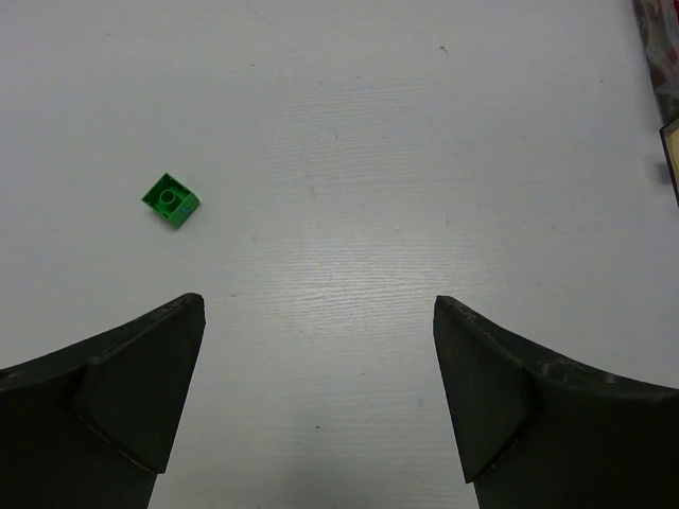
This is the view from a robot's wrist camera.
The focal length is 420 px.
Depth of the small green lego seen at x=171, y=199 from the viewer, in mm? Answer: About 362 millimetres
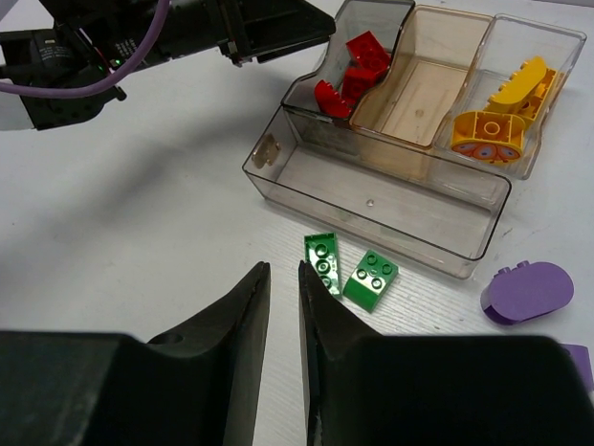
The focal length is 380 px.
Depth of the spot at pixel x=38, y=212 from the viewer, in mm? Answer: About 500 millimetres
